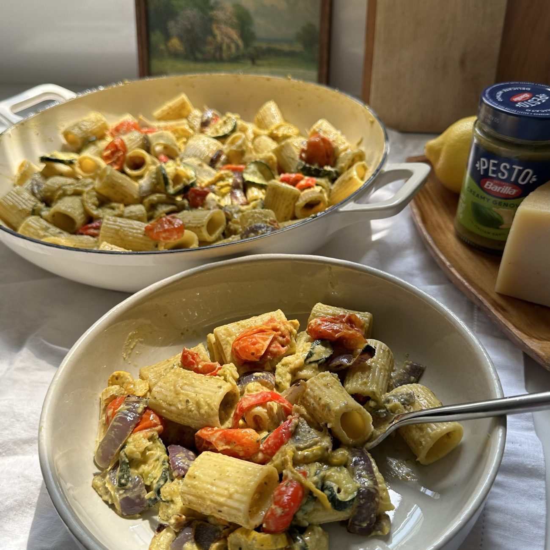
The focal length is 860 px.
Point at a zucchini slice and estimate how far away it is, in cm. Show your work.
Pixel: (339, 488)
Endpoints: (334, 467), (345, 509)
Size in the image = sqrt((345 - 334)^2 + (509 - 467)^2) = 43 px
Physical size: about 2.1 cm
Depth = focal length * physical size / size in the image = 860 * 2.1 / 43 = 42.0 cm
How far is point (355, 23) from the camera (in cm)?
88.1
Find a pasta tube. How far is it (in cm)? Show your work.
Pixel: (229, 488)
Endpoints: (183, 479), (270, 496)
Size in the image = sqrt((270 - 183)^2 + (496 - 479)^2) = 89 px
Physical size: about 4.1 cm
Depth = focal length * physical size / size in the image = 860 * 4.1 / 89 = 39.6 cm
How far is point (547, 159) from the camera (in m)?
0.524
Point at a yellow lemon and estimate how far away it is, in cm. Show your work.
Pixel: (451, 153)
Endpoints: (444, 185), (461, 118)
Size in the image = sqrt((461 - 444)^2 + (185 - 118)^2) = 69 px
Physical size: about 5.1 cm
Depth = focal length * physical size / size in the image = 860 * 5.1 / 69 = 63.6 cm
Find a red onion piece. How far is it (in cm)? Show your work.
Pixel: (364, 493)
Endpoints: (363, 449), (365, 534)
Size in the image = sqrt((365 - 363)^2 + (534 - 449)^2) = 85 px
Physical size: about 4.0 cm
Depth = focal length * physical size / size in the image = 860 * 4.0 / 85 = 40.5 cm
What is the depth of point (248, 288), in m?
0.524
